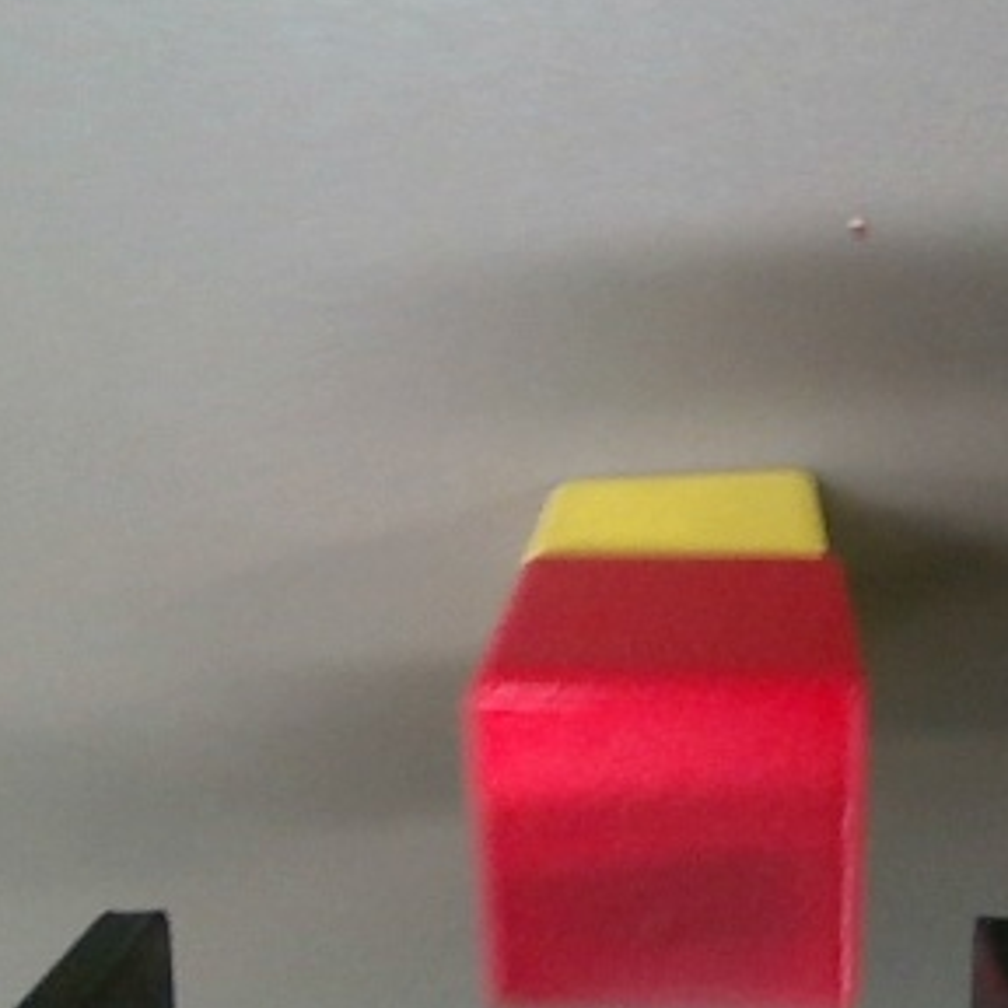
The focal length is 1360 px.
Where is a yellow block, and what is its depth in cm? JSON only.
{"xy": [670, 516], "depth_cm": 24.1}
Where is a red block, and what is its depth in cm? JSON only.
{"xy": [670, 789], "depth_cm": 17.2}
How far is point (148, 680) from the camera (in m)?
0.277
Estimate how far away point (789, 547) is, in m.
0.223
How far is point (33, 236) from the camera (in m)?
0.254
